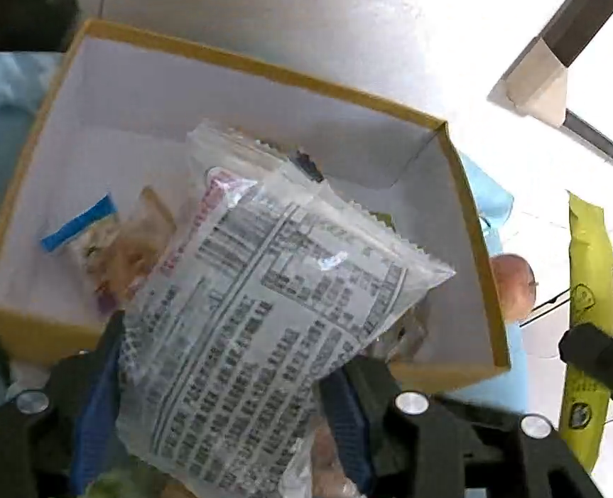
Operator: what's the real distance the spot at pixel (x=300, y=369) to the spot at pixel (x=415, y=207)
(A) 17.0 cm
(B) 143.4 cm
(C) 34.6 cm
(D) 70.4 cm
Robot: (C)
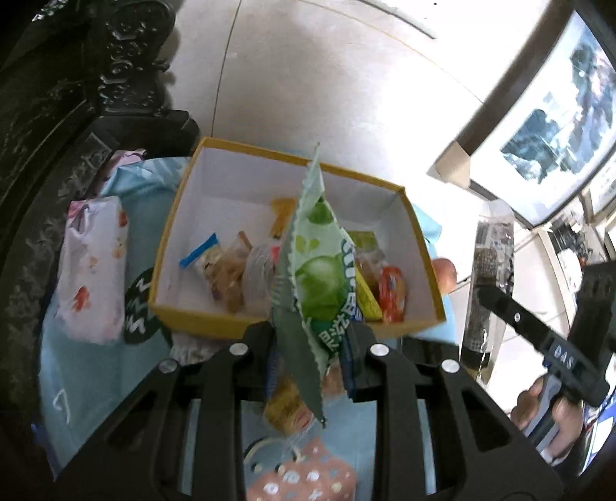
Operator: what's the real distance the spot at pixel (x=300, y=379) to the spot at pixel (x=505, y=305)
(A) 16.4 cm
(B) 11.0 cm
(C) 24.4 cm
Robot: (A)
